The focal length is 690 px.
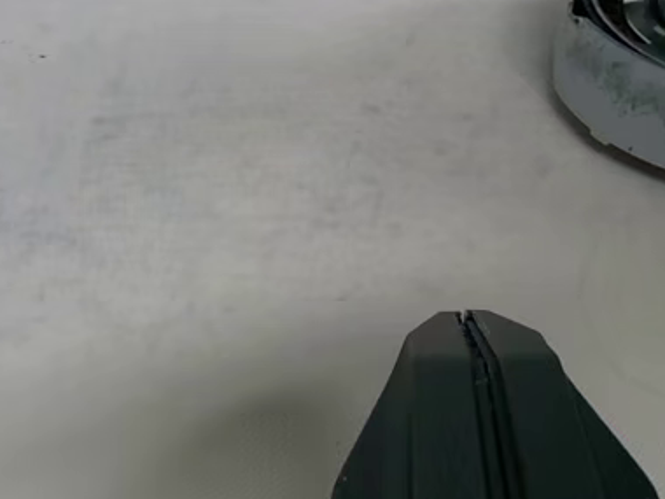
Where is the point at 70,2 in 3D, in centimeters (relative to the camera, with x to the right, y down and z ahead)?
(-8.5, -8.1, 23.7)

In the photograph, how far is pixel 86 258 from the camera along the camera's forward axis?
0.157 metres

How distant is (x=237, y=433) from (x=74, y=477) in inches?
1.10

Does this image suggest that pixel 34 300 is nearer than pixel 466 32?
Yes

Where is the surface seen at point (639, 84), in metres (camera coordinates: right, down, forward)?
(0.070, -0.038, 0.151)

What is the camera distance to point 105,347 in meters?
0.139

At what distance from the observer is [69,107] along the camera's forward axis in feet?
0.648

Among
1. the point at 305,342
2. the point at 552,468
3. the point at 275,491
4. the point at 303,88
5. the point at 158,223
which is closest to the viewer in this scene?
the point at 552,468

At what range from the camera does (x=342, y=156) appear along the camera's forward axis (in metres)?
0.175

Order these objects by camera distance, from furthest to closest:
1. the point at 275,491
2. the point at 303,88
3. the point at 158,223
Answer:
the point at 303,88
the point at 158,223
the point at 275,491

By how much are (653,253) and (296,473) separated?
0.294 ft

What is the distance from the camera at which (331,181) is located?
0.553 feet

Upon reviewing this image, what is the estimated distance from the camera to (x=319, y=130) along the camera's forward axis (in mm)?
183

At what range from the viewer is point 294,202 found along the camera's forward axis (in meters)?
0.164

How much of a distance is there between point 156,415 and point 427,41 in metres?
0.138

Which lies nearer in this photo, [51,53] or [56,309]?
[56,309]

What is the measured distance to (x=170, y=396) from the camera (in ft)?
0.426

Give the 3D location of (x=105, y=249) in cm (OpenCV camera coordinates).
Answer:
(-5.0, 0.0, 15.8)

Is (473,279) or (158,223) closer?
(473,279)

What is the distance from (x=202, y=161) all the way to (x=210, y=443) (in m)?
0.079

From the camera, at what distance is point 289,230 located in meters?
0.158

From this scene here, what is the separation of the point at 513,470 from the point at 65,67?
0.629 ft

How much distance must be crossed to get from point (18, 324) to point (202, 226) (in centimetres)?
4.3
